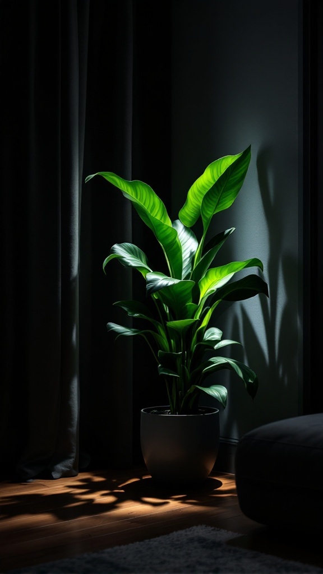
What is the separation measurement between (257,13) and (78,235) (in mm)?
1236

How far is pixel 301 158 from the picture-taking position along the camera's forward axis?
256 centimetres

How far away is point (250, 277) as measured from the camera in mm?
2434

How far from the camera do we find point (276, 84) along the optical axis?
2.68 meters

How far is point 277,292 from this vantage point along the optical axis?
2.64 metres

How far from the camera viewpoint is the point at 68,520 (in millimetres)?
1978

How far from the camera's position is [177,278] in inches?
101

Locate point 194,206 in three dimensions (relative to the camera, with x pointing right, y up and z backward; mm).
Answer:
(132, 327, -2572)

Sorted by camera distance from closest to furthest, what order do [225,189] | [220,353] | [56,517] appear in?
[56,517] → [225,189] → [220,353]

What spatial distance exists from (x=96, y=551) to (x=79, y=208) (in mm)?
1534

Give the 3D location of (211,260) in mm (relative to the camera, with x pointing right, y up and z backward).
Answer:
(199, 107, -2561)

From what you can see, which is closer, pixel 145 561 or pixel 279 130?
pixel 145 561

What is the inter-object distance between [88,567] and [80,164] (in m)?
1.73

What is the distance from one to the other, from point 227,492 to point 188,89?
72.9 inches

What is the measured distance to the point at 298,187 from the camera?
2.57 m

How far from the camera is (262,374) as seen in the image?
106 inches

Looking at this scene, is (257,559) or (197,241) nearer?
(257,559)

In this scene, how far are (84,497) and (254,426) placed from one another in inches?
32.0

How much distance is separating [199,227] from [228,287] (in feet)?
1.94

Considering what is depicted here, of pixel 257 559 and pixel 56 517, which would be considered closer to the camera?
pixel 257 559

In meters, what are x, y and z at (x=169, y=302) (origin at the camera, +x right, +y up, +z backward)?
(0.03, -0.06, -2.50)

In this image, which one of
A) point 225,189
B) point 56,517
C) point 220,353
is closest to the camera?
point 56,517

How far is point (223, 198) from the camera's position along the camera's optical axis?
2.47 m
